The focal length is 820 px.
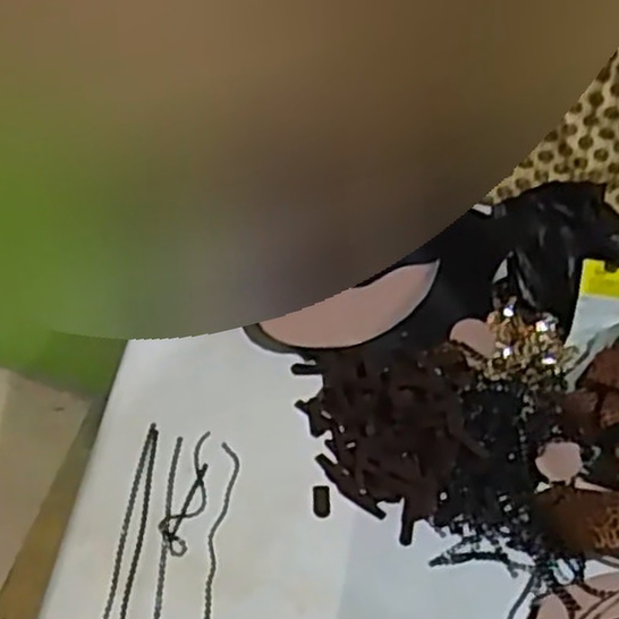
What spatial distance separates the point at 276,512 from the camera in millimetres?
657

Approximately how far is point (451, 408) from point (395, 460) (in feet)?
0.217

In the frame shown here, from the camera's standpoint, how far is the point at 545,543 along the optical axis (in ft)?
2.205

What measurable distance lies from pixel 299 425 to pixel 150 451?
0.133 meters

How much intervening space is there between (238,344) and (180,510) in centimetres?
16.9

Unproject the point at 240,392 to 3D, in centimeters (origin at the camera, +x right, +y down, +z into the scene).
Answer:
(-6.2, 7.5, 72.6)

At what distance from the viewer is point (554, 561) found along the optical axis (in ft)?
2.182

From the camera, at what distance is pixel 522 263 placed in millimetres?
790

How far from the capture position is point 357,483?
0.680 metres

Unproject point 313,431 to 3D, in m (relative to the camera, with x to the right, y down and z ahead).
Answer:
(0.002, 0.107, 0.714)

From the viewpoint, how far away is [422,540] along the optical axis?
667 mm

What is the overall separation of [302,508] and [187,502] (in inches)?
3.69

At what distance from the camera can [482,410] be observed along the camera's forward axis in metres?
0.721

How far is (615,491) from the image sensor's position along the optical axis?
0.661 m

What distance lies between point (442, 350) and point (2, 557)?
99.0 cm

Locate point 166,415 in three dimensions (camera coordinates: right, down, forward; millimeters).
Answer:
(-124, 92, 692)

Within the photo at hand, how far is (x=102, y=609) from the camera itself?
58.7 centimetres
